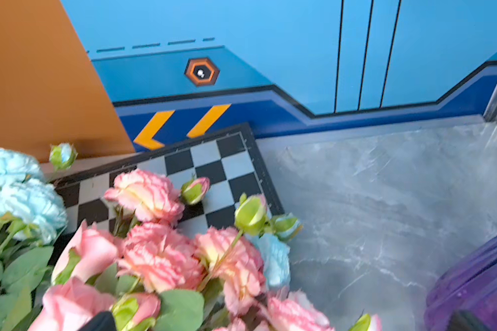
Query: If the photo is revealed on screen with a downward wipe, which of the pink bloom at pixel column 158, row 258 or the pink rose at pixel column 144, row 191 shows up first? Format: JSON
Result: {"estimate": "the pink rose"}
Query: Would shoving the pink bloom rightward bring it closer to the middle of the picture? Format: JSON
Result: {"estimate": "yes"}
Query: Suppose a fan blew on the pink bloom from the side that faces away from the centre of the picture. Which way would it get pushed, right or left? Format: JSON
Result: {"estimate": "right"}
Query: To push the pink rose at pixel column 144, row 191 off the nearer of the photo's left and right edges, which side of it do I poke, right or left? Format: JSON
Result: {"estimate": "right"}
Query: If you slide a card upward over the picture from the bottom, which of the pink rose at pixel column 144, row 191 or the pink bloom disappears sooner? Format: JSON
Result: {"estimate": "the pink bloom"}
